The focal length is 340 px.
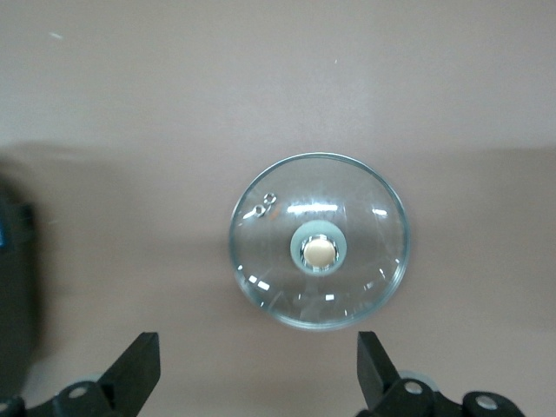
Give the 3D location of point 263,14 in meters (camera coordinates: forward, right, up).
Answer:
(0.424, -0.022, 0.251)

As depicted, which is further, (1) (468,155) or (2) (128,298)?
(2) (128,298)

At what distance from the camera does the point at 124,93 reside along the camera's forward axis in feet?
1.455

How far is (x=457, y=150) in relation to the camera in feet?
1.418

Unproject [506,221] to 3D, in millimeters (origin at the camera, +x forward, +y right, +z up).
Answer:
(439, 296, -12)

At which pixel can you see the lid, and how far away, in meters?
(318,251), 0.408 meters

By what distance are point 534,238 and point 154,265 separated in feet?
1.686

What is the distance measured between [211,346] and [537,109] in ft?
1.752

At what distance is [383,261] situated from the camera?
45.3 cm

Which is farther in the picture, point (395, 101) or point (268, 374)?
point (268, 374)

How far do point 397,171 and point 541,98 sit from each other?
0.651ft

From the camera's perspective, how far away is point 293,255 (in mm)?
430

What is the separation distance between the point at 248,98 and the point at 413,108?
213 mm

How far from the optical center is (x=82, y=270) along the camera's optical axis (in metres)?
0.475

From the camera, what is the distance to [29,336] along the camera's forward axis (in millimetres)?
451

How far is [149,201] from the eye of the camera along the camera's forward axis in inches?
18.05

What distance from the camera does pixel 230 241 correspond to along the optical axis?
45.9cm
